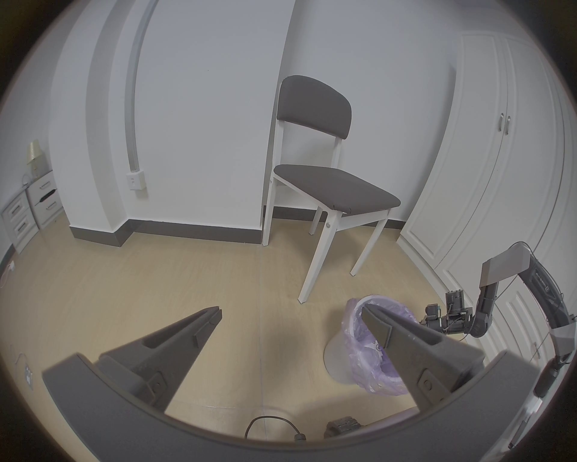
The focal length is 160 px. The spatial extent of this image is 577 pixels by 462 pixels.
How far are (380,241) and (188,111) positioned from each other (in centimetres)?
136.7

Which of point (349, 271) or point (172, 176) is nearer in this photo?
point (172, 176)

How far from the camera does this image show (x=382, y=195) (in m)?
0.487

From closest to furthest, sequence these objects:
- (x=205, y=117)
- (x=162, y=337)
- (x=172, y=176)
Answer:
(x=162, y=337), (x=205, y=117), (x=172, y=176)

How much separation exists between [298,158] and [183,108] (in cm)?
64.6

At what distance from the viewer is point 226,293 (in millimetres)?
565

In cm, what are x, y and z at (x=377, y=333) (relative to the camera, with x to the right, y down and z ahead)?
(5.1, 5.8, 7.2)

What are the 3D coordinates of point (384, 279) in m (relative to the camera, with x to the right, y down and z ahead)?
(0.536, 0.263, 0.761)

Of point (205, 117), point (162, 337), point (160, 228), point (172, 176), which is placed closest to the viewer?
point (162, 337)

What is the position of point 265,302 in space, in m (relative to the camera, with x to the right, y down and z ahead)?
(-0.088, 0.269, 0.567)

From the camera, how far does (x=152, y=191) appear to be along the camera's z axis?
0.597 meters

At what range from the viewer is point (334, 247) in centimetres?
93.6

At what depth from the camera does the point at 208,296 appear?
535 millimetres

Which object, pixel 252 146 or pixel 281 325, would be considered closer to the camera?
pixel 281 325

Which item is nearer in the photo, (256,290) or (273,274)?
(256,290)

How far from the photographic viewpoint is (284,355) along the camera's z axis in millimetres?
416

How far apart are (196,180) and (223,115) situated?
29.4 cm

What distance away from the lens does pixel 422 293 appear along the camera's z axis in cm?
69.7

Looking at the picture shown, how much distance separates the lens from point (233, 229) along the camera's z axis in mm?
764

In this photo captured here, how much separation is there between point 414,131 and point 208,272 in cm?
155.2

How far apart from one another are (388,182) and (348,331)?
113.1 cm

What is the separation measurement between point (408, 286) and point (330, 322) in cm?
58.4

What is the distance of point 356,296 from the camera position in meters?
0.657
